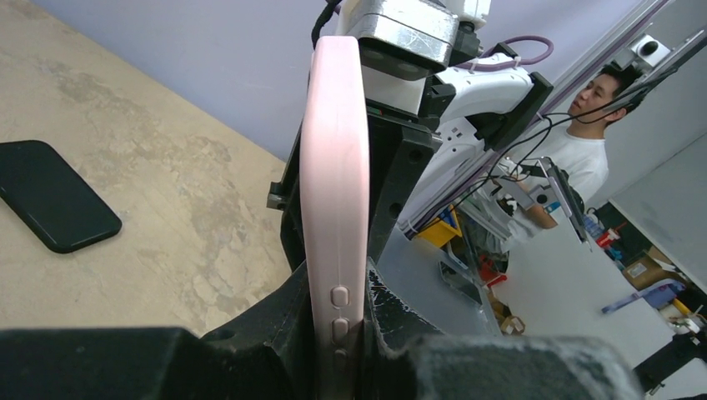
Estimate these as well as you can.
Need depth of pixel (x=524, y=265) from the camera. Somewhere near 299.6 cm.
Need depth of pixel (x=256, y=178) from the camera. Somewhere near 68.3 cm.
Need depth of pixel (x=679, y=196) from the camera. Somewhere near 259.2 cm.
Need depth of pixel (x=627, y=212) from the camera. Somewhere near 278.0 cm.
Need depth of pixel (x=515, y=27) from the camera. Somewhere near 67.8 cm.
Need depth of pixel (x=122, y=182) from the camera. Somewhere near 47.6 cm.
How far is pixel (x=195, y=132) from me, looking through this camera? I'd estimate 65.7 cm.
